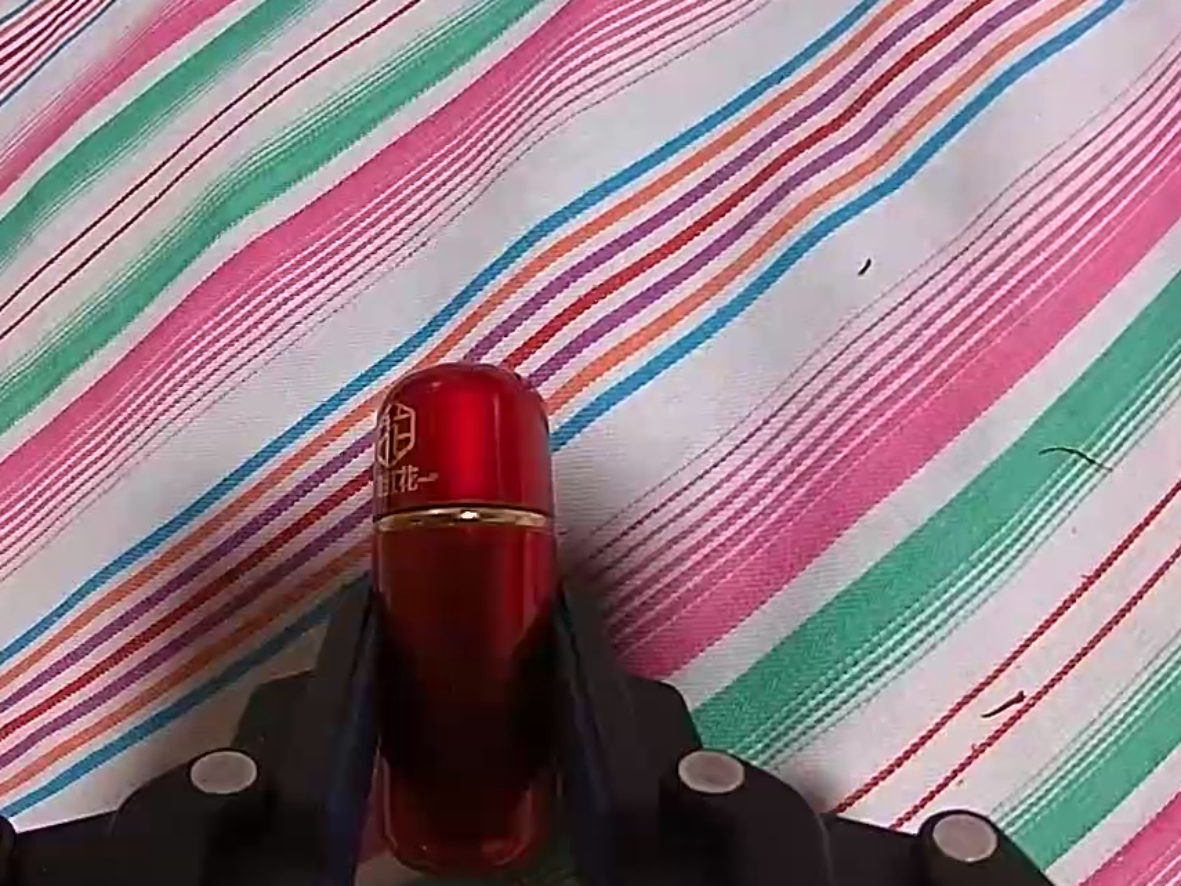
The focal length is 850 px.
> Measured side to side, is the glossy red metal cylinder larger than 0.032m?
a) No
b) Yes
a) No
